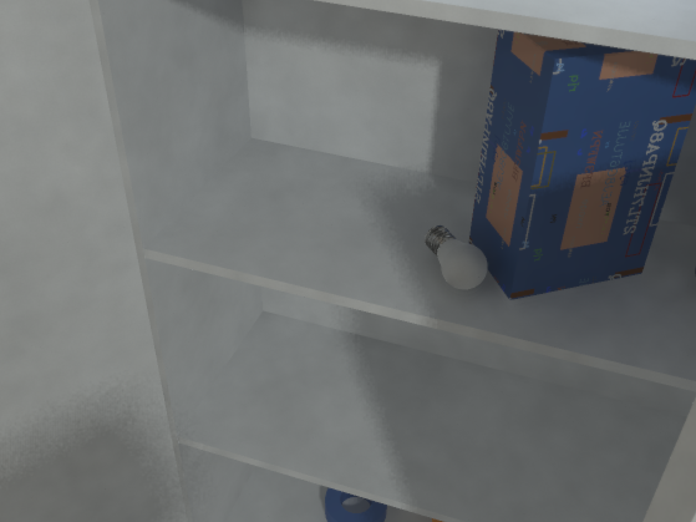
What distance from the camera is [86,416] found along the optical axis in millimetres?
540

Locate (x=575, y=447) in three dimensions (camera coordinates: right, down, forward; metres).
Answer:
(0.181, 0.149, 0.597)

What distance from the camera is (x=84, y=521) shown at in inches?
23.35

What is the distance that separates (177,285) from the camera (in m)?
0.55

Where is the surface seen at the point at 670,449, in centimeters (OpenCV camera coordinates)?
(25.8, 15.1, 59.6)

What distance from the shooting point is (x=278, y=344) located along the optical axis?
68.6 centimetres

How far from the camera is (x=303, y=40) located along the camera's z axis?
0.54m

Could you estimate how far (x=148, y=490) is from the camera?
620 millimetres

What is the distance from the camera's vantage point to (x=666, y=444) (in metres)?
0.60

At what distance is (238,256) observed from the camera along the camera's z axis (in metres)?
0.49

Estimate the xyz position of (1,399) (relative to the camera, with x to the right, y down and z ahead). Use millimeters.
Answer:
(-217, 87, 490)

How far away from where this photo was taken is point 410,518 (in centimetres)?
75.5
